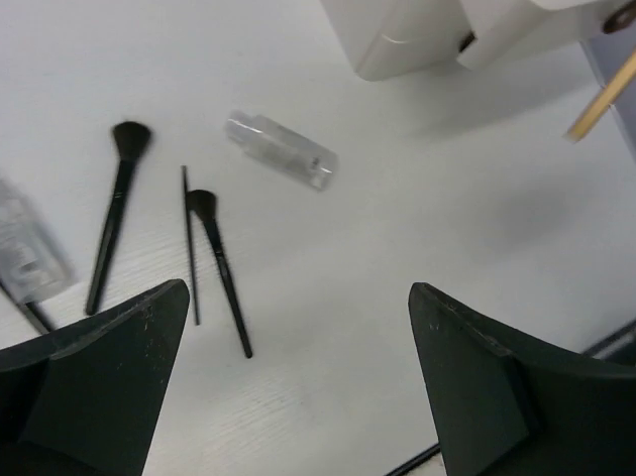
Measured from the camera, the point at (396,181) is 0.459 m away.
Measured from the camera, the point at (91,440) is 0.086 m away.
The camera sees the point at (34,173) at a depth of 0.364 m.
